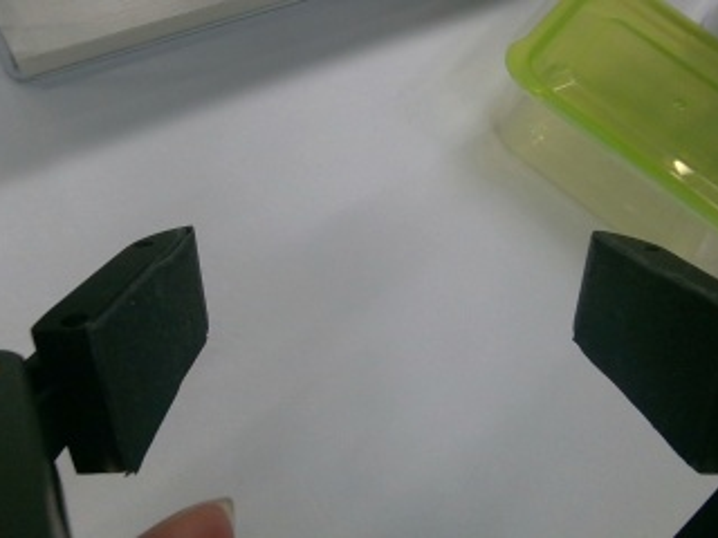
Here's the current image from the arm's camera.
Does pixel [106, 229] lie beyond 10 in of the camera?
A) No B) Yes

A

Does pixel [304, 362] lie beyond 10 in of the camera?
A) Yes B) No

B

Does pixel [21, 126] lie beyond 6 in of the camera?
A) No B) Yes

B

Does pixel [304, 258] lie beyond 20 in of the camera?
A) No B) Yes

A

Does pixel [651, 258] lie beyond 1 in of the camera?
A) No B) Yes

B

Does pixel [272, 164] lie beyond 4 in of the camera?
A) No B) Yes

B

